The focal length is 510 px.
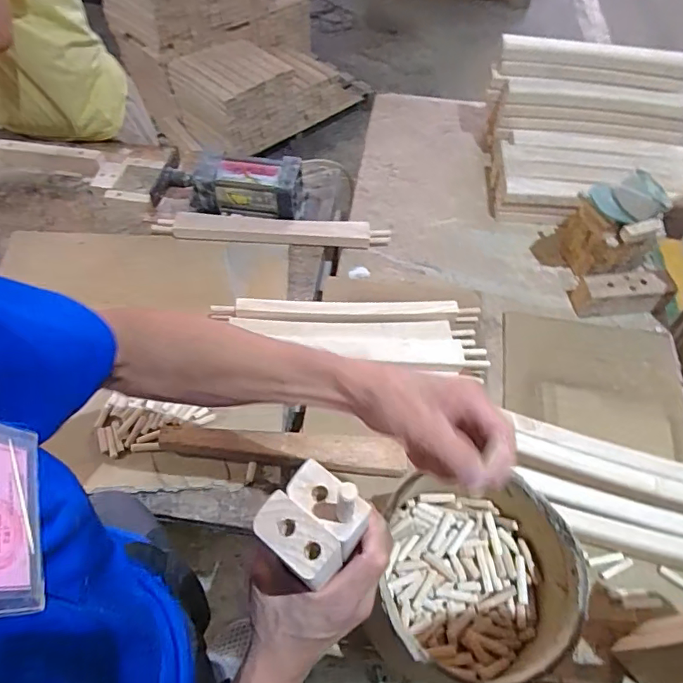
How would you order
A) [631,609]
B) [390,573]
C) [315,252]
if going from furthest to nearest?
[315,252]
[631,609]
[390,573]

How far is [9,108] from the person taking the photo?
39.54 inches

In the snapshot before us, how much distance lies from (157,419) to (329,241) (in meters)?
0.442

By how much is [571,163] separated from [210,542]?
1290 millimetres

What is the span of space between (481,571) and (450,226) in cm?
65.4

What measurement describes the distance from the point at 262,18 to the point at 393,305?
1.826 metres

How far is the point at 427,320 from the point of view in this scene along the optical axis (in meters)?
0.844

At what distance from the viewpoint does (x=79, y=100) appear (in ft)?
3.212

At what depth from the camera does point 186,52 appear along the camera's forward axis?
6.247ft

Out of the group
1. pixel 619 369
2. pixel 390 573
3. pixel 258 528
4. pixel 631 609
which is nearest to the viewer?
pixel 258 528

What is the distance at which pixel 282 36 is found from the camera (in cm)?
220.5

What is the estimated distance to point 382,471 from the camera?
0.710 metres

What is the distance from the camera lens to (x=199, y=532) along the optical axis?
55.67 inches

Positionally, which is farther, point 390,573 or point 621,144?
point 621,144

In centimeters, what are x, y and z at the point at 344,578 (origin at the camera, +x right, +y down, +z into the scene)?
(0.2, 16.4, 35.0)

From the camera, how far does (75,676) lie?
0.980 ft

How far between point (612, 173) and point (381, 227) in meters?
0.465

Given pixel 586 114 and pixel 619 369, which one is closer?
pixel 619 369

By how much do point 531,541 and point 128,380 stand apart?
18.52 inches

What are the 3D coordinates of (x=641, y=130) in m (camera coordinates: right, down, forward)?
(0.593, -0.418, 1.000)

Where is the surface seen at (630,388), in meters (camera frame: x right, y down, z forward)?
(0.467, 0.076, 0.816)

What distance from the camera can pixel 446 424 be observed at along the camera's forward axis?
371 millimetres

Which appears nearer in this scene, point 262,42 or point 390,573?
point 390,573
